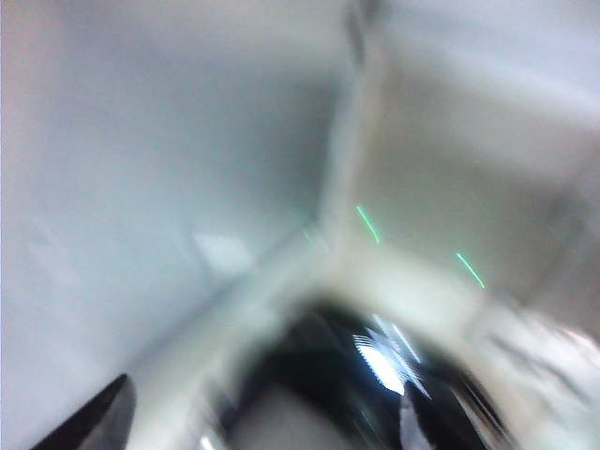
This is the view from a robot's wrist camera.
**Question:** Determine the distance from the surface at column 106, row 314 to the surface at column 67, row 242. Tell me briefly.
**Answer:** Close to 0.057 meters.

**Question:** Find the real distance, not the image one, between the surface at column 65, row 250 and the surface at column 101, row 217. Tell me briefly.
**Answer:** My estimate is 0.035 meters.

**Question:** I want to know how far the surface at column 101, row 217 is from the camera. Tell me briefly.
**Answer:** That's 0.294 meters.

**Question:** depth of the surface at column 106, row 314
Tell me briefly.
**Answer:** Close to 0.306 meters.

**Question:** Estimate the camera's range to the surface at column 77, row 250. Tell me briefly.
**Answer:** It's about 0.297 meters away.

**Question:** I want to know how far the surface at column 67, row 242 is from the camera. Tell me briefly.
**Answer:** About 0.295 meters.

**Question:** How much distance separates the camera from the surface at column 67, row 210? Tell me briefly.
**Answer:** The depth is 0.290 meters.

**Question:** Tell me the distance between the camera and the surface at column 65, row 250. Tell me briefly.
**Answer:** 0.296 meters or so.

